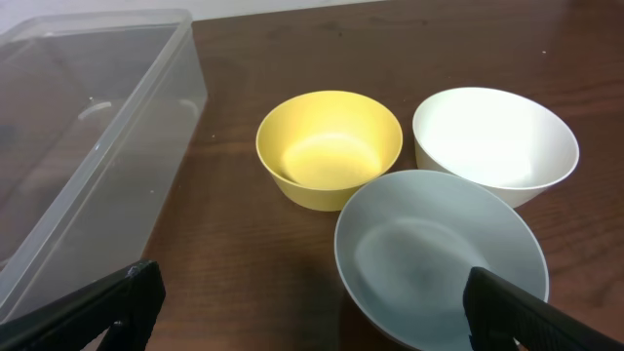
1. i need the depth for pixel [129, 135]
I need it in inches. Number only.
8.8
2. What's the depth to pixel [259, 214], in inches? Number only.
10.4
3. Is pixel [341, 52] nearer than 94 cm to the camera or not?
Yep
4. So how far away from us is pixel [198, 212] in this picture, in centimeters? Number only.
27.1
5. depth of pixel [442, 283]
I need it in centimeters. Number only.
21.7
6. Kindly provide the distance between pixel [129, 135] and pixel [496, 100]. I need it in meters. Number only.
0.300
